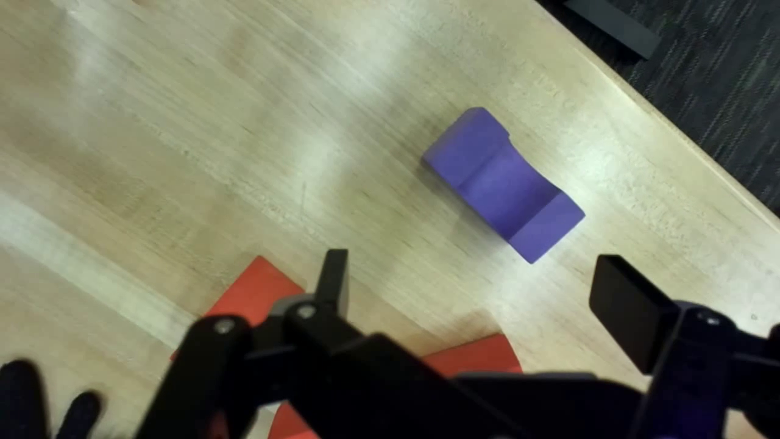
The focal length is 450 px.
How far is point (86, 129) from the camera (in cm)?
24.9
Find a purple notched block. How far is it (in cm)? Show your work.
Pixel: (524, 206)
Edge pixels: (448, 128), (560, 239)
Size in pixels = √((560 - 448)² + (239 - 128)²) = 158 px
Physical size ≈ 8.0 cm
Distance = focal length × physical size / size in pixels = 450 × 8.0 / 158 = 22.8 cm
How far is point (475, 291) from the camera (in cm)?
27.1
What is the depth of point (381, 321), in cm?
27.5
